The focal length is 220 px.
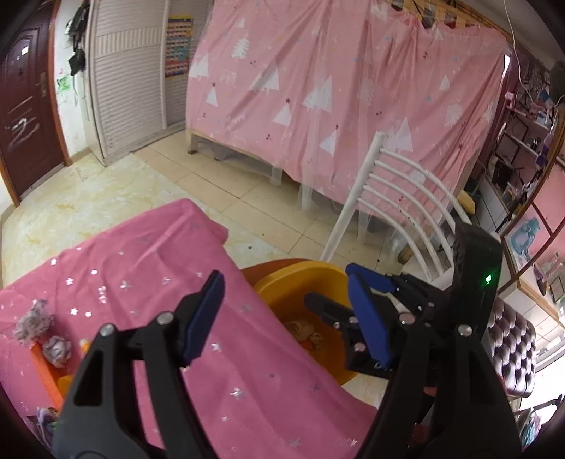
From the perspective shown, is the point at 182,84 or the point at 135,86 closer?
the point at 135,86

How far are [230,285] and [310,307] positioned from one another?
0.339 ft

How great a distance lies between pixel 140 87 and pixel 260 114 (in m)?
1.287

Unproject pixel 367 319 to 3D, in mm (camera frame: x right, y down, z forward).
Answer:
(37, 44, 88)

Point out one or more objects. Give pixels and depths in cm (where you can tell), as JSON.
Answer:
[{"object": "crumpled wad", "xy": [57, 347]}, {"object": "bin", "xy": [300, 282], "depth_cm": 42.5}]

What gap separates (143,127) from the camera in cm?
167.8

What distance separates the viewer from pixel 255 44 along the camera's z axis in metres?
1.051

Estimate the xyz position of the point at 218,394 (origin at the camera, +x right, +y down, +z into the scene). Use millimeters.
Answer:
(-62, 156, 145)

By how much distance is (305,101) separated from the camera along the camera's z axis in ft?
3.758

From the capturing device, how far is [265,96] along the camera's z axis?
4.006ft

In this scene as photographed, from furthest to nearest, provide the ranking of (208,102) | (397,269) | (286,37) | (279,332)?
(208,102)
(397,269)
(286,37)
(279,332)

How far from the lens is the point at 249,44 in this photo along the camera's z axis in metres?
1.061

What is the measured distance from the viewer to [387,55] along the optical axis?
81.6 cm

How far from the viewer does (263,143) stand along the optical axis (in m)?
1.364

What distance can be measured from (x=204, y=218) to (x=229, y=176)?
1422mm

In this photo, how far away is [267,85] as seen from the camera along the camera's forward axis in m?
1.175

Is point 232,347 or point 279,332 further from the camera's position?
point 279,332

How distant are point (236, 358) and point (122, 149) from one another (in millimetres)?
2234
